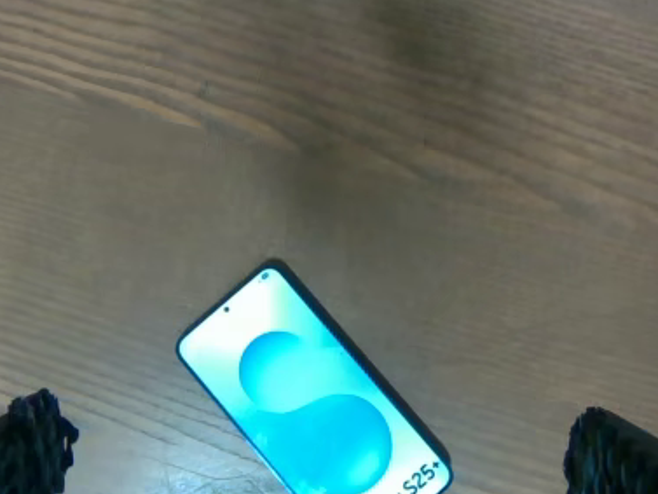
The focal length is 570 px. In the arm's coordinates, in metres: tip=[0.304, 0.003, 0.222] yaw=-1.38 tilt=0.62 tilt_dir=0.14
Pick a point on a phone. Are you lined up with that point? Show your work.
Phone: pixel (322, 416)
Where the gripper would land if it went straight down: (299, 368)
Error right in the picture ≈ 0.012 m
Error up in the picture ≈ -0.026 m
Picture right, in the arm's axes = (cos(yaw), sin(yaw)) = (cos(-1.38), sin(-1.38)) = (0.190, -0.982)
Picture up, in the arm's axes = (-sin(yaw), cos(yaw)) = (0.982, 0.190)
Move = error right × picture right + error up × picture up = 0.012 × (0.190, -0.982) + (-0.026) × (0.982, 0.190) = (-0.023, -0.017) m
Goal = tip + move = (0.304, 0.003) + (-0.023, -0.017) = (0.281, -0.014) m
Length of the move = √((-0.023)² + (-0.017)²) = 0.029 m
Lined up (within 0.02 m)? 0.029 ≥ 0.02, so no
